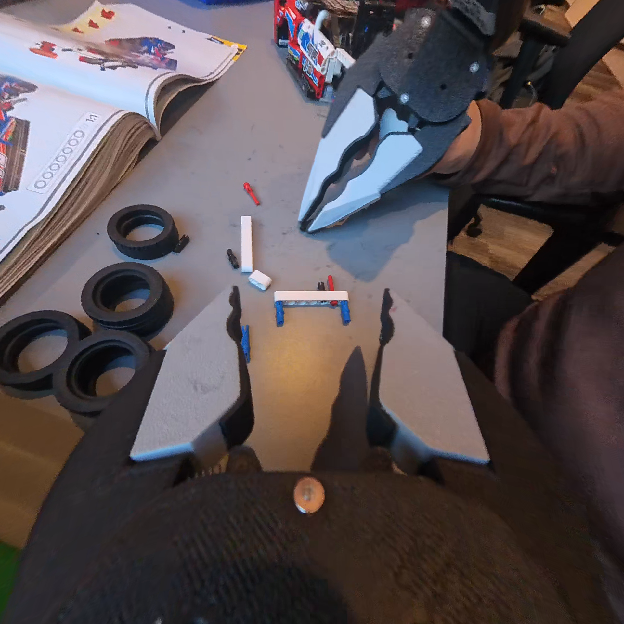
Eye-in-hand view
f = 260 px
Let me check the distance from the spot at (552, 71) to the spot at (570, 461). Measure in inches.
Approximately 54.0 inches.
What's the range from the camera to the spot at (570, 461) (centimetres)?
Maybe 18.6 centimetres.
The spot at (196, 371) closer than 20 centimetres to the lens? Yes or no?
Yes
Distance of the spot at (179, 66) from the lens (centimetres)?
It's 31.7 centimetres away.
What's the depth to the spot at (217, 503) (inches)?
Estimated at 1.9 inches.
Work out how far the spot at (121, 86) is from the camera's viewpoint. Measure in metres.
Estimated at 0.229 metres.
